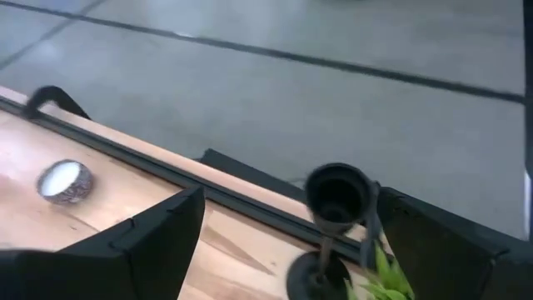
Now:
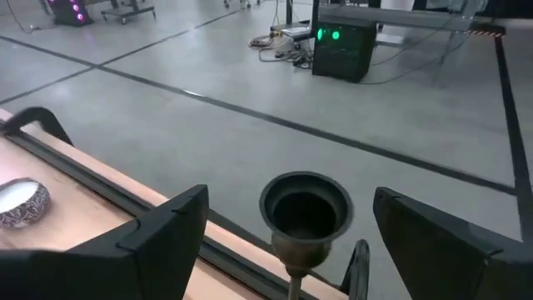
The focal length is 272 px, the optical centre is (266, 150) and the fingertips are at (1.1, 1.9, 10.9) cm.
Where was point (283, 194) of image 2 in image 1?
[318, 182]
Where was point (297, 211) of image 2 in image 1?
[329, 192]
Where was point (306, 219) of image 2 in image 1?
[336, 197]
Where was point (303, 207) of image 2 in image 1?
[334, 188]
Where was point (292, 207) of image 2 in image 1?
[325, 189]
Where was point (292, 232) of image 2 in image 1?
[325, 206]
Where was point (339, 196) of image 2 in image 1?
[362, 181]
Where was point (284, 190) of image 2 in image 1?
[319, 179]
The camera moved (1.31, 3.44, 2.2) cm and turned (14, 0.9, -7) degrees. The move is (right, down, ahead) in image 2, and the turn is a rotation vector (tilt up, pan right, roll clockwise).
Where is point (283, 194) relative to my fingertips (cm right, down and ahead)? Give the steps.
Same point in image 1: (318, 182)
Lens distortion: small
With the camera's turn undone = (318, 182) rotated by (-14, -0.9, 7) degrees = (308, 259)
Parallax in y = 259 - 194 = 65 px
Pixels from centre = 259 - 150 = 109 px
Depth = (focal length × move down - pixels from centre × move ahead) / parallax = (272 × 3.44 - 109 × 2.2) / 65 = (935.68 - 239.8) / 65 = 695.88 / 65 = 10.7 cm
Right of the camera = (x - centre x) × depth / focal length = (283 - 266) × 10.7 / 272 = 0.7 cm
Down from the camera = (y - centre y) × depth / focal length = (194 - 150) × 10.7 / 272 = 1.7 cm
From the fingertips = (right, down, depth) - fingertips = (0.7, 1.7, 10.7) - (1.1, 1.9, 10.9) = (-0.4, -0.2, -0.2) cm
Between the fingers? yes
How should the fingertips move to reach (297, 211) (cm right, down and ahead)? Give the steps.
Same point in image 1: (329, 192)
Lens distortion: small
With the camera's turn undone = (329, 192) rotated by (-14, -0.9, 7) degrees = (319, 272)
Parallax in y = 272 - 211 = 61 px
Pixels from centre = 272 - 150 = 122 px
Depth = (focal length × move down - pixels from centre × move ahead) / parallax = (272 × 3.44 - 122 × 2.2) / 61 = (935.68 - 268.4) / 61 = 667.28 / 61 = 10.9 cm
Right of the camera = (x - centre x) × depth / focal length = (297 - 266) × 10.9 / 272 = 1.2 cm
Down from the camera = (y - centre y) × depth / focal length = (211 - 150) × 10.9 / 272 = 2.4 cm
From the fingertips = (right, down, depth) - fingertips = (1.2, 2.4, 10.9) - (1.1, 1.9, 10.9) = (0.1, 0.5, 0.0) cm
Between the fingers? yes
